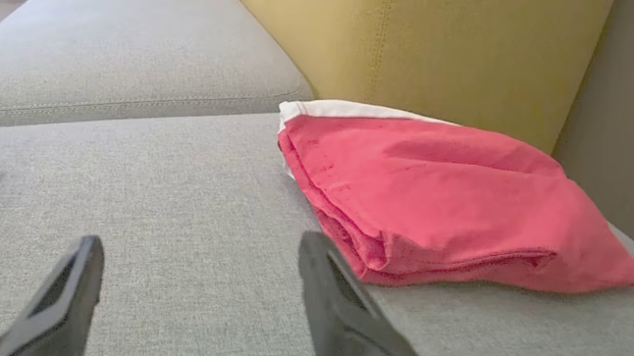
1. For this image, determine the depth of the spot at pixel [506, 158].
That's 349 mm.
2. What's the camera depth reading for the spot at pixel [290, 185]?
Estimated at 347 mm.
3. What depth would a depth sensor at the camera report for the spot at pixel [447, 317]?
Maybe 261 mm.
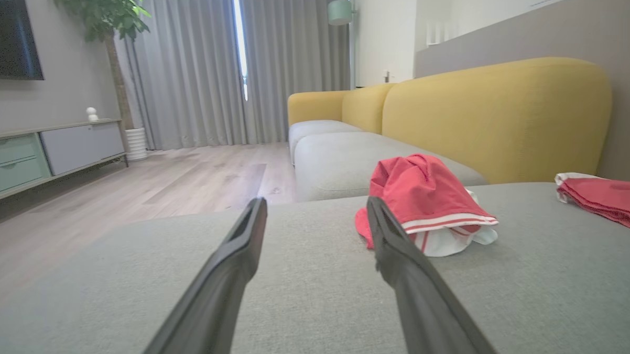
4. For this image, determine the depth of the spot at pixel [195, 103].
That's 3603 mm.
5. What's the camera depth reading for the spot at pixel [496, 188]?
Estimated at 548 mm.
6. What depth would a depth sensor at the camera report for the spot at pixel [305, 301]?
Maybe 258 mm.
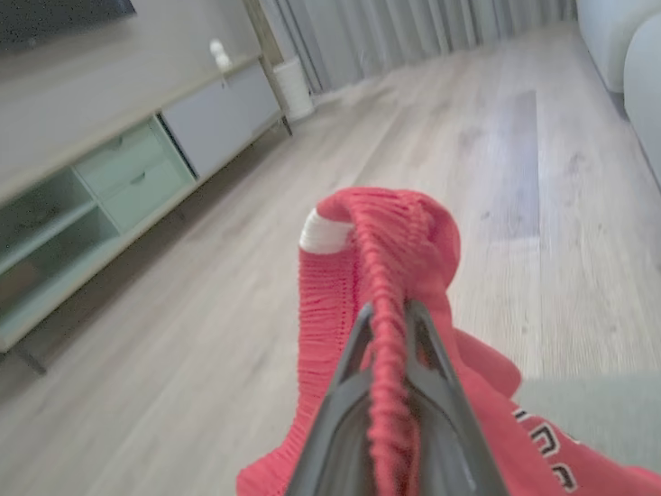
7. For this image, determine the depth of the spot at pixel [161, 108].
That's 2007 mm.
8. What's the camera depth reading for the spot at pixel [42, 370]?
Estimated at 1495 mm.
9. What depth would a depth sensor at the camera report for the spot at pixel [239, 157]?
Maybe 2886 mm.
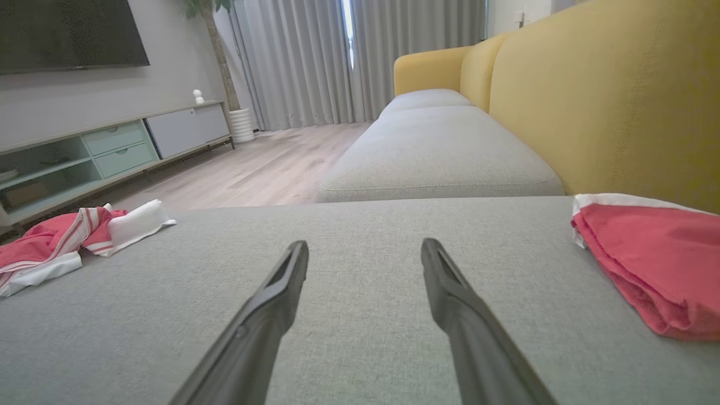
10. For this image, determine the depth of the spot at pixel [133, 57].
That's 2287 mm.
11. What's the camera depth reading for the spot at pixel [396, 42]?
Estimated at 3361 mm.
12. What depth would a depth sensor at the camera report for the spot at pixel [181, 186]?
Maybe 2081 mm.
